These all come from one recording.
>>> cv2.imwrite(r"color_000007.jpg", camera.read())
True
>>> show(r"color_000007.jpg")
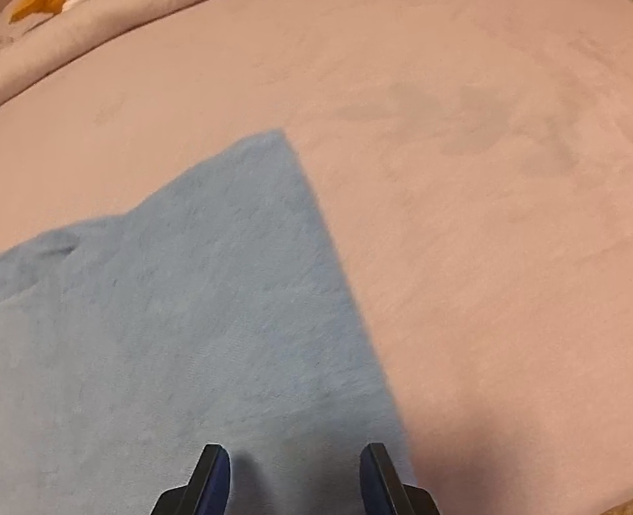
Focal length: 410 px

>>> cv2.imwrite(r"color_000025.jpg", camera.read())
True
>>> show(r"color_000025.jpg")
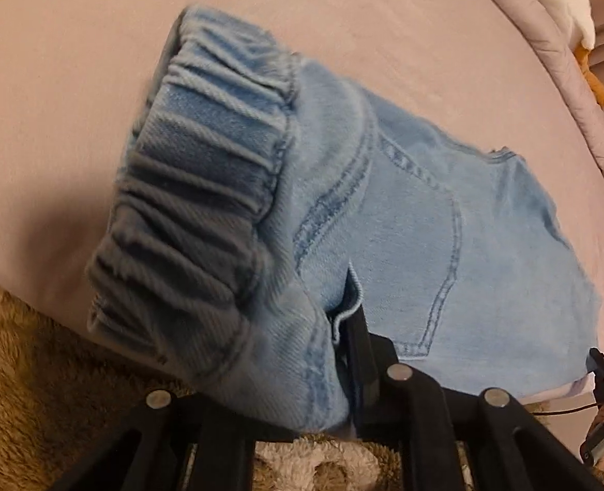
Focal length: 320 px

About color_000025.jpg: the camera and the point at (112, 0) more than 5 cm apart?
yes
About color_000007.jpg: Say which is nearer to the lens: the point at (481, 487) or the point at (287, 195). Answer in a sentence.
The point at (481, 487) and the point at (287, 195) differ in depth, and the closer of them is the point at (481, 487).
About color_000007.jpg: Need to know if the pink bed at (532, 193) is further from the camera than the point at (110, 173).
no
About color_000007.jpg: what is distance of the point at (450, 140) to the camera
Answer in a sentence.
The depth of the point at (450, 140) is 23.5 cm.
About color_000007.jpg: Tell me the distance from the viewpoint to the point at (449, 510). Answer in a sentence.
Seen from the camera, the point at (449, 510) lies at a depth of 12.1 cm.
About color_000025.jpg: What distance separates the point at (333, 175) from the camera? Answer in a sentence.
From where the picture was taken, the point at (333, 175) is about 12.4 cm away.
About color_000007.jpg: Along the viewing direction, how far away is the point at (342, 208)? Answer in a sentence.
The camera sees the point at (342, 208) at a depth of 21.2 cm.
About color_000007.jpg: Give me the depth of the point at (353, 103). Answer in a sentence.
From the lens, the point at (353, 103) is about 27.2 cm away.
